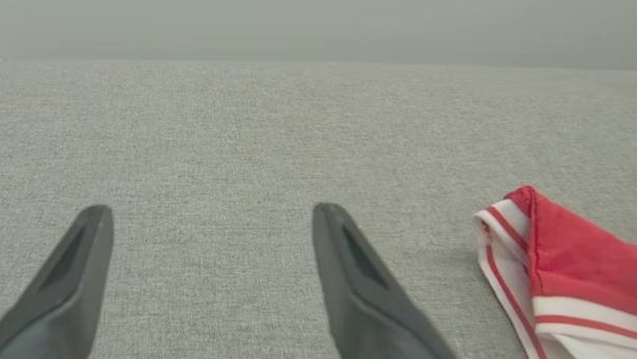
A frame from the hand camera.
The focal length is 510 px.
Input: Tell me the distance from the viewpoint to pixel <107, 35>. Answer in m.
Output: Roughly 0.658 metres from the viewpoint.
Input: For this image, determine the depth of pixel <1, 73>. Answer in m.
Output: Somewhere near 0.395 metres.
Input: Estimate the distance that separates pixel <415, 330> and pixel <1, 73>. Answer in m.
Output: About 0.444 metres apart.
